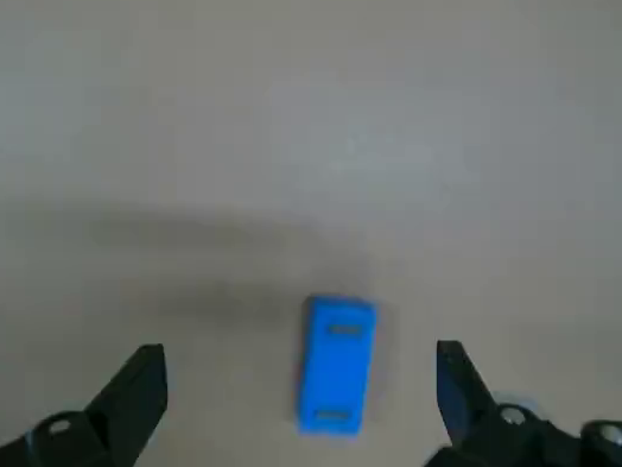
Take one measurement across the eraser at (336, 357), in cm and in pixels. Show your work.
Real size: about 11.6 cm
Edge pixels: (330, 434), (341, 296)
Apparent size = sqrt((341 - 330)^2 + (434 - 296)^2) = 138 px
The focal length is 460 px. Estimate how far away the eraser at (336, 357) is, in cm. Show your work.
Distance = focal length * real size / apparent size = 460 * 11.6 / 138 = 38.7 cm
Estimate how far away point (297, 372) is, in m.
0.408
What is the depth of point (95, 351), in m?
0.397
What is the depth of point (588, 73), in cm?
42.1
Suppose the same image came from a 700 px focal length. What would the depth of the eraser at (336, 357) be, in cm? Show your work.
Distance = focal length * real size / apparent size = 700 * 11.6 / 138 = 58.8 cm
